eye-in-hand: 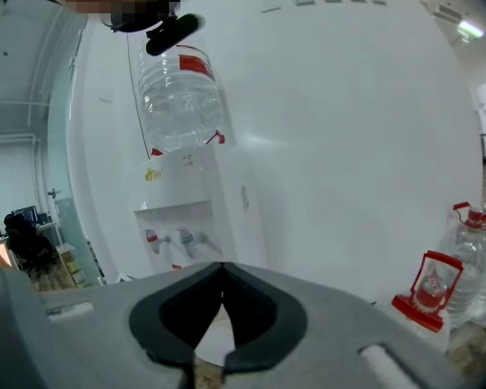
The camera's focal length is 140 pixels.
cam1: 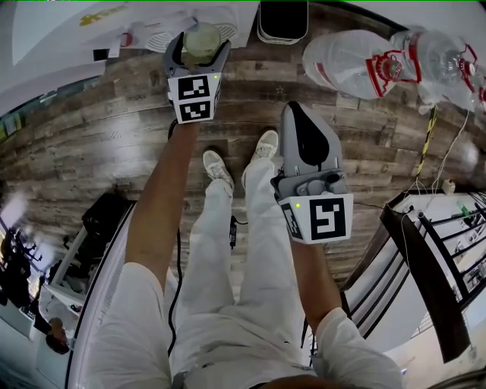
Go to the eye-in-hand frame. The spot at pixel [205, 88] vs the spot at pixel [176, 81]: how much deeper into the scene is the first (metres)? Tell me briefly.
Roughly 0.050 meters.
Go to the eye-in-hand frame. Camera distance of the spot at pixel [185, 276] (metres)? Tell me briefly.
Around 0.078 meters.
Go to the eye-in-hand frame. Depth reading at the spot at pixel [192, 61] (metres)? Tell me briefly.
0.283 meters, roughly.
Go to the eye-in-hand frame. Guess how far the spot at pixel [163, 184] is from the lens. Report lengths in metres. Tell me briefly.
The spot at pixel [163, 184] sits about 0.262 meters away.
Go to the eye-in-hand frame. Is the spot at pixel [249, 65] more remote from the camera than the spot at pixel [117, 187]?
No
